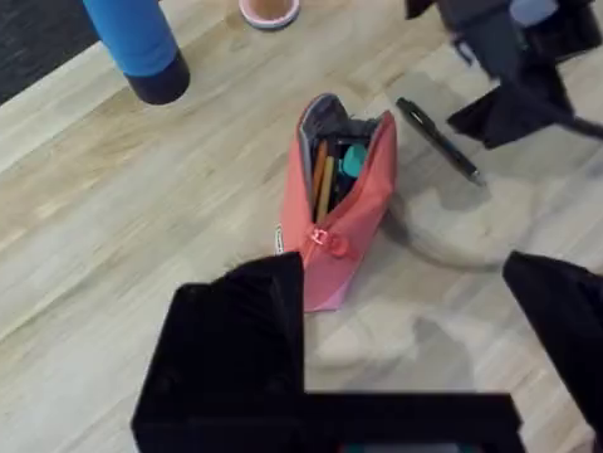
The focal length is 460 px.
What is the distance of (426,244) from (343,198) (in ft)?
0.349

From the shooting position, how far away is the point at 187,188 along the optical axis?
0.542 m

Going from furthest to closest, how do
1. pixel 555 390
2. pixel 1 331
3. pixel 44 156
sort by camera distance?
pixel 44 156
pixel 1 331
pixel 555 390

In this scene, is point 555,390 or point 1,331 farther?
point 1,331

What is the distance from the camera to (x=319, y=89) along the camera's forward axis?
1.901 feet

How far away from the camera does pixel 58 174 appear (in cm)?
55.6

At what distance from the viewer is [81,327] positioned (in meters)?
0.493

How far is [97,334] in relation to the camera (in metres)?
0.490

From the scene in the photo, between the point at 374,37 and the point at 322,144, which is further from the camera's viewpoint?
the point at 374,37

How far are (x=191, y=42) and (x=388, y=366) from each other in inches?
18.81

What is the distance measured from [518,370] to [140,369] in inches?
15.26

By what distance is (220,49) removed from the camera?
1.990 ft

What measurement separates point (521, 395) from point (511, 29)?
0.386 m

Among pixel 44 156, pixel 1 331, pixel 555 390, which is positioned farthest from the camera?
pixel 44 156

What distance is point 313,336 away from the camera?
480mm

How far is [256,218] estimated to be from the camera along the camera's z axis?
1.725ft

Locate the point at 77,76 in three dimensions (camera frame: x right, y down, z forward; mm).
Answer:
(-295, -197, 602)

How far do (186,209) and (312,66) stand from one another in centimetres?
24.5

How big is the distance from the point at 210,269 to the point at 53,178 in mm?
231

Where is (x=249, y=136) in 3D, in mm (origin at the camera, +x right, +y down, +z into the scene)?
(-64, -110, 562)

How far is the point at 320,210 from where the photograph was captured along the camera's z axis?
1.587 feet

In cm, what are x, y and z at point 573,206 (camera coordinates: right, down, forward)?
(30.6, -2.2, 51.5)

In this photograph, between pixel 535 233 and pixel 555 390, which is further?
pixel 535 233
